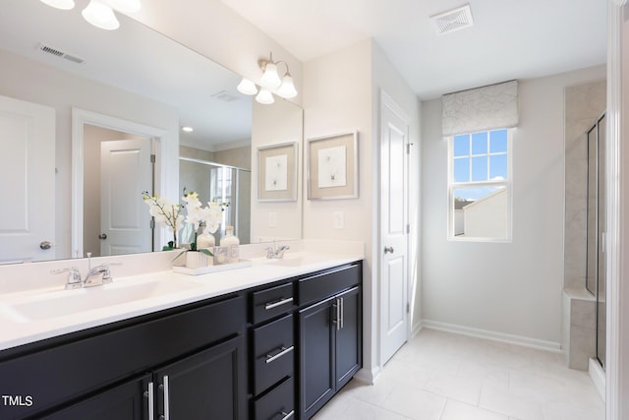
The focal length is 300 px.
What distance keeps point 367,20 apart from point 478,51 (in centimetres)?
101

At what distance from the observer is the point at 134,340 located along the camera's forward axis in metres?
0.89

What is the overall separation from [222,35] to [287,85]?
21.0 inches

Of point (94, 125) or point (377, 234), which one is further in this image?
point (377, 234)

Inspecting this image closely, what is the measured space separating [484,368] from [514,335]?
74 cm

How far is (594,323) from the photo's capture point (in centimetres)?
225

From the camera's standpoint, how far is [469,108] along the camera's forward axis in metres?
2.99

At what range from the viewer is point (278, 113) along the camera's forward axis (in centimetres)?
228

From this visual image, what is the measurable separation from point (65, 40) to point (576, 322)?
362 cm

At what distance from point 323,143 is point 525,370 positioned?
238 cm

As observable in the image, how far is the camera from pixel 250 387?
1.27 m

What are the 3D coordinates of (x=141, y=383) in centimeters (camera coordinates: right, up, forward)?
(-53, -53, 90)

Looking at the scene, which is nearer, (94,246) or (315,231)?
(94,246)

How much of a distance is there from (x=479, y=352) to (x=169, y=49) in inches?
128

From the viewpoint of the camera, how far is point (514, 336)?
2816mm

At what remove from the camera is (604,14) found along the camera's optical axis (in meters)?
1.88

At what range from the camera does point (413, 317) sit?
302 cm

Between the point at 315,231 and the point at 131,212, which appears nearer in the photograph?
the point at 131,212

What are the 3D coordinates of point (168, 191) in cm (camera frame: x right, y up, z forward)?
(-77, 10, 156)

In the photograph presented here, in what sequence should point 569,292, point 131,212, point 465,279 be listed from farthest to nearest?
point 465,279 → point 569,292 → point 131,212

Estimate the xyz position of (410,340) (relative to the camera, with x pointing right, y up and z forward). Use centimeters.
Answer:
(93, -127, 287)

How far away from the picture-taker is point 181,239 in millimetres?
1592

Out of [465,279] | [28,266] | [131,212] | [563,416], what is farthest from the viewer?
[465,279]
